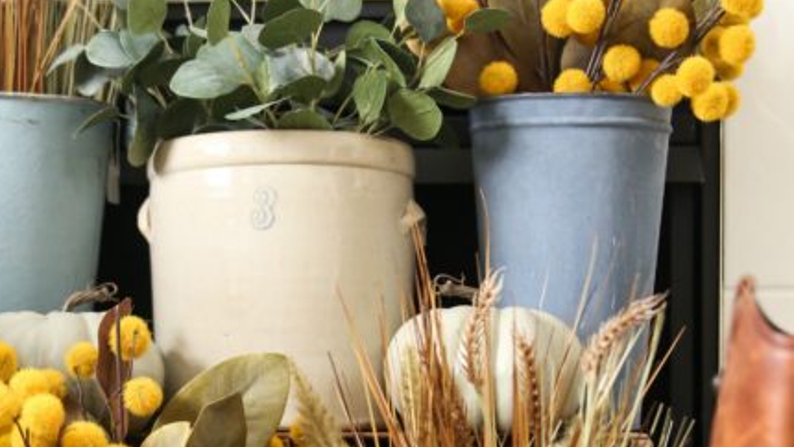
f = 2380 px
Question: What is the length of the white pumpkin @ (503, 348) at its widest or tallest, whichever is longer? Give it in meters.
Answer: 0.2

